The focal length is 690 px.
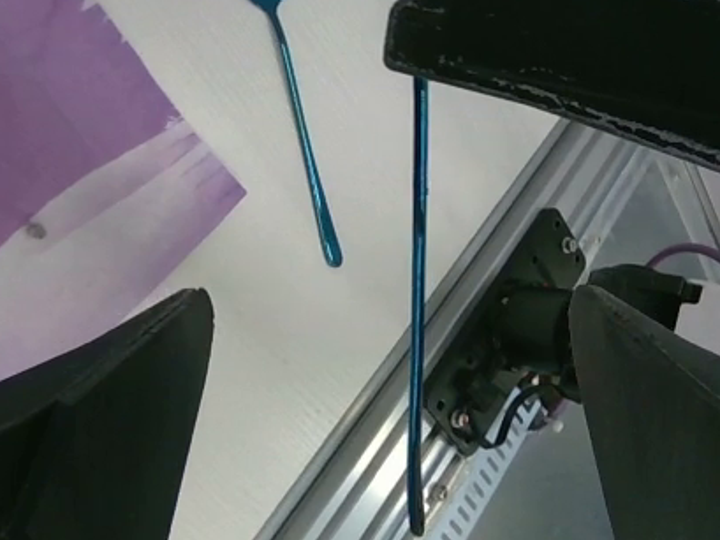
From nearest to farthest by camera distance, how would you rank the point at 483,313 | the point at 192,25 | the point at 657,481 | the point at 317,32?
the point at 657,481, the point at 192,25, the point at 317,32, the point at 483,313

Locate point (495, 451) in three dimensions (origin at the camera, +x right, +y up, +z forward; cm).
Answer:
(10.5, -13.9, 53.7)

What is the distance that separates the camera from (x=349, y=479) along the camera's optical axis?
44.9cm

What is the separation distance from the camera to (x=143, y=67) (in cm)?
34.0

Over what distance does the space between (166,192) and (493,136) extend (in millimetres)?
265

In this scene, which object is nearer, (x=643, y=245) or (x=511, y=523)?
(x=511, y=523)

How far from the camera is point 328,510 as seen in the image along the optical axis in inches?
17.26

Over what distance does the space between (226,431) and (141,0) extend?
23.3 cm

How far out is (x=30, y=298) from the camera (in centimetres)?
31.8

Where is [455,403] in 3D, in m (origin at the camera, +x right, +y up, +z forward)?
(0.068, -0.094, 0.493)

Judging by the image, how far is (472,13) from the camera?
11.7 cm

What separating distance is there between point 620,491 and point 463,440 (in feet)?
1.29

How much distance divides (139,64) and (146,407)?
0.27 meters

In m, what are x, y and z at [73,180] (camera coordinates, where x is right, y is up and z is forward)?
(-0.135, 0.042, 0.324)

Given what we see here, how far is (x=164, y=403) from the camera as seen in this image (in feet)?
0.40

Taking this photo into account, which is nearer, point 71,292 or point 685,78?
point 685,78

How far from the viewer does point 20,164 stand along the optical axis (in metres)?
0.31

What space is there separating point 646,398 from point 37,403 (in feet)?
0.28

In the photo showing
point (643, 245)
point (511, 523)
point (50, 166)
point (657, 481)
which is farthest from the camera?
point (643, 245)

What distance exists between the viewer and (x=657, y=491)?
10.1 centimetres

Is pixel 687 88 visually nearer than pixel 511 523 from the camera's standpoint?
Yes

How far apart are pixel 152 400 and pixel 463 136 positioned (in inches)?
16.15

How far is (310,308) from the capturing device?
0.42 m
